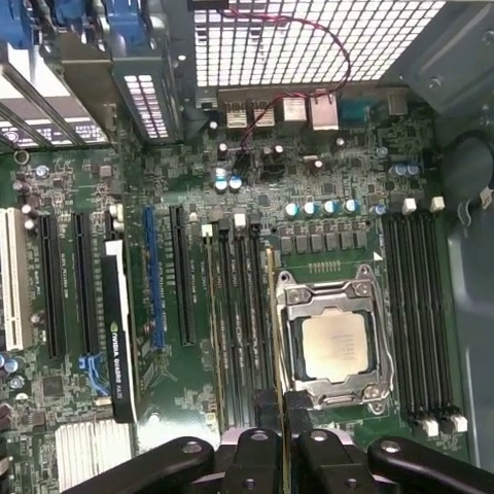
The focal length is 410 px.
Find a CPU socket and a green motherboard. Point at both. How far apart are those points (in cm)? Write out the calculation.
CPU socket: pixel (336, 357), depth ≈ 26.9 cm
Green motherboard: pixel (210, 246), depth ≈ 25.1 cm
Difference in the image plane ≈ 10.9 cm
Depth difference = 26.9 − 25.1 = 1.8 cm
Straight-line distance = √(difference in the image plane² + depth difference²) = √(10.9² + 1.8²) = 11.0 cm
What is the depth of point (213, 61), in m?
0.207
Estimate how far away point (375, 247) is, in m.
0.283
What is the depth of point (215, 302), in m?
0.268
